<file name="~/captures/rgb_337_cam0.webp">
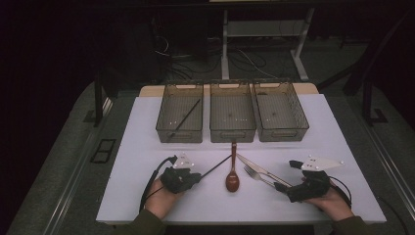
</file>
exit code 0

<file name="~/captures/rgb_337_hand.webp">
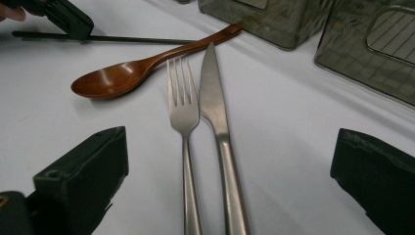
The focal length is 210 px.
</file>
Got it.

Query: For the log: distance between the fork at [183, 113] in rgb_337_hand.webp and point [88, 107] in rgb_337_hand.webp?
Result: Just about 0.088 m.
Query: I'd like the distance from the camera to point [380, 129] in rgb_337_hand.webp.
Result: 0.144 m or so.
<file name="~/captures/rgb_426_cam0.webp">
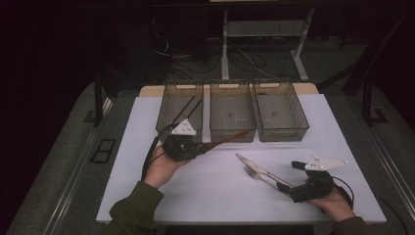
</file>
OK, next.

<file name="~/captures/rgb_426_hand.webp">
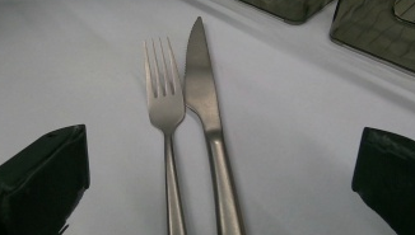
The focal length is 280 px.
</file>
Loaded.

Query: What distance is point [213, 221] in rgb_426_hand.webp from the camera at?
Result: Roughly 0.132 m.
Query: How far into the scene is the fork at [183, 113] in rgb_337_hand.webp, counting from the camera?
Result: Roughly 0.171 m from the viewpoint.
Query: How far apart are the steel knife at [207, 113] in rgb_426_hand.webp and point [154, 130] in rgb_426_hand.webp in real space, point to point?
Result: About 0.033 m apart.
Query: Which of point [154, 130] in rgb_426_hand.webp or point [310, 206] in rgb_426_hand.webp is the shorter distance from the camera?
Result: Looks like point [310, 206] in rgb_426_hand.webp.
